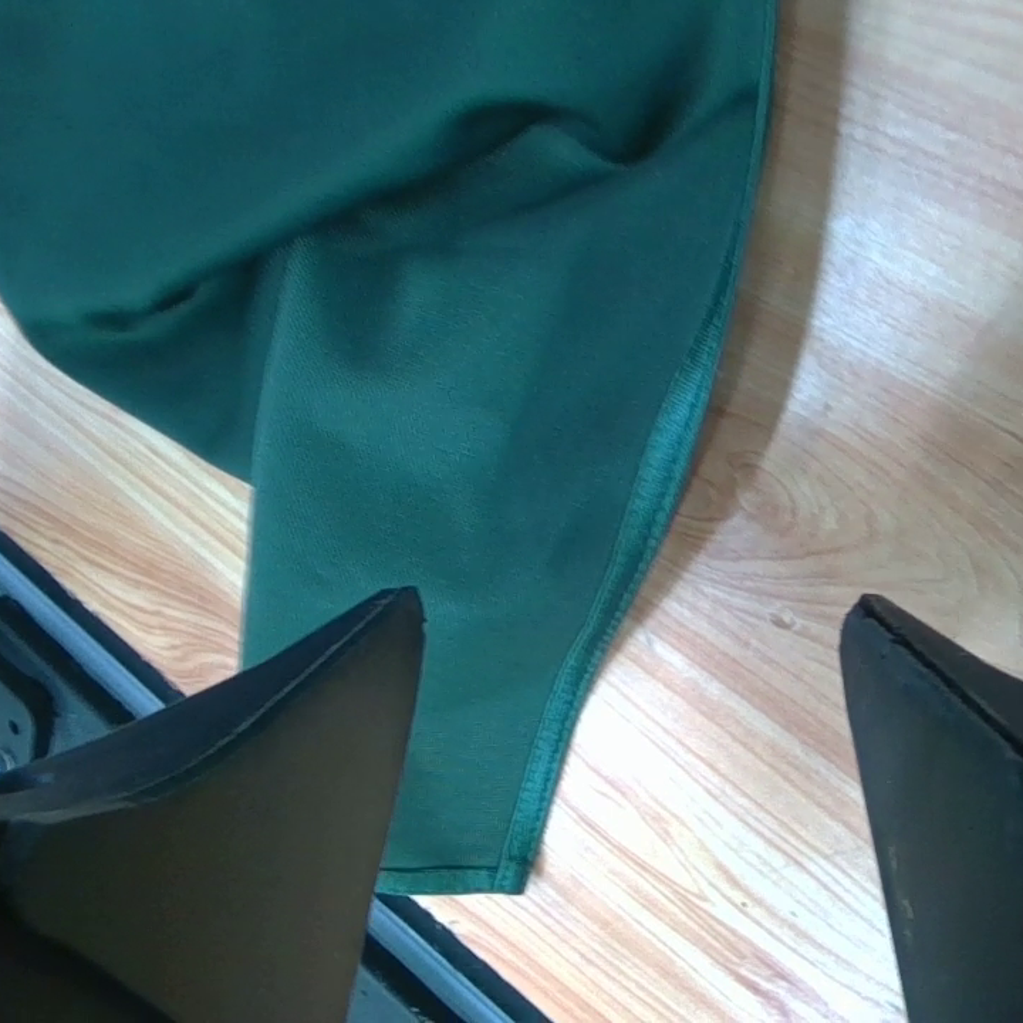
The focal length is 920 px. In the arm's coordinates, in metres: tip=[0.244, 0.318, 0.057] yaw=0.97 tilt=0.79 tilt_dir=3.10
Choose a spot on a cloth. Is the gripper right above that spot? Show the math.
Cloth: pixel (360, 222)
Going straight down, the gripper lands at: (729, 547)
Error right in the image ≈ -0.090 m
Error up in the image ≈ 0.067 m
Image right, in the arm's axes = (cos(yaw), sin(yaw)) = (cos(0.97), sin(0.97)) = (0.565, 0.825)
Image up, in the arm's axes = (-sin(yaw), cos(yaw)) = (-0.825, 0.565)
Move = error right × image right + error up × image up = -0.090 × (0.565, 0.825) + 0.067 × (-0.825, 0.565) = (-0.106, -0.036) m
Goal = tip + move = (0.244, 0.318) + (-0.106, -0.036) = (0.138, 0.282) m
Distance to move = √((-0.106)² + (-0.036)²) = 0.112 m
Lined up (within 0.02 m)? 0.112 ≥ 0.02, so no
